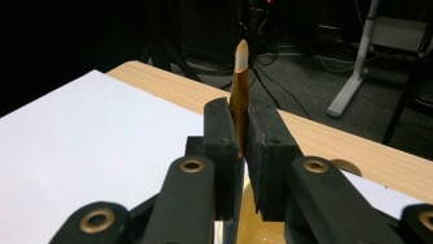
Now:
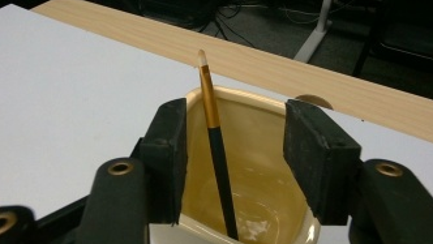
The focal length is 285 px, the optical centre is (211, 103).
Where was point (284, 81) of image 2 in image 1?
[319, 146]
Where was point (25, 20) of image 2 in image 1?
[105, 84]
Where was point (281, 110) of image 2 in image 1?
hidden
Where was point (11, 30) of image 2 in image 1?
[96, 93]
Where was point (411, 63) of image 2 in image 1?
out of view
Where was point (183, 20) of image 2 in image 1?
[222, 67]
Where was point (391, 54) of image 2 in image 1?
[427, 109]
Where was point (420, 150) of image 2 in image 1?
out of view
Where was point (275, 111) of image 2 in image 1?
hidden
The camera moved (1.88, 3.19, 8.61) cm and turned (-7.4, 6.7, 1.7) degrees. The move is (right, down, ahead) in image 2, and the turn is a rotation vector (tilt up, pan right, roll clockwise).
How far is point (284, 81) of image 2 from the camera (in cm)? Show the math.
Same point in image 1: (319, 146)
Lens distortion: small
Without the rotation = (319, 146) rotated by (7.4, -6.7, -1.7) degrees = (282, 105)
Shift in y = 105 − 81 = 24 px
Pixels from centre = 105 − 103 = 2 px
Depth = (focal length × move down − pixels from centre × move ahead) ÷ shift = (285 × 3.19 − 2 × 8.61) ÷ 24 = (909.15 − 17.22) ÷ 24 = 891.93 ÷ 24 = 37.2 cm
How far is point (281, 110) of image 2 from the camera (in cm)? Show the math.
Same point in image 1: hidden, so can't triangulate
Depth ≈ 15.2 cm
